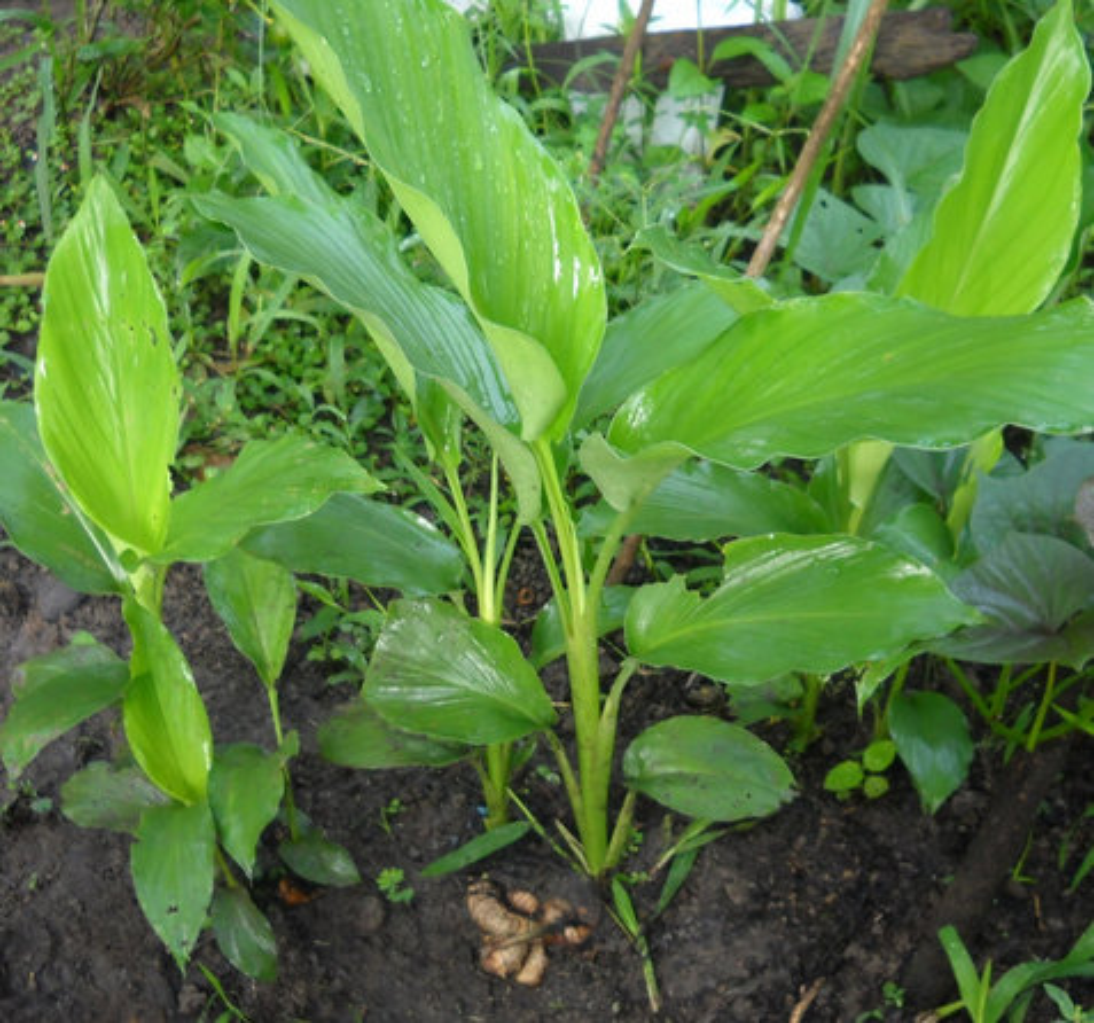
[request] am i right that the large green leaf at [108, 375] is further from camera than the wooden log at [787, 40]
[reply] No
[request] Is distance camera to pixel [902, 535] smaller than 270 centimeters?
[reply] Yes
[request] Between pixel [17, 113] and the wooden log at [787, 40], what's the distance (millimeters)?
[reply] About 1084 millimeters
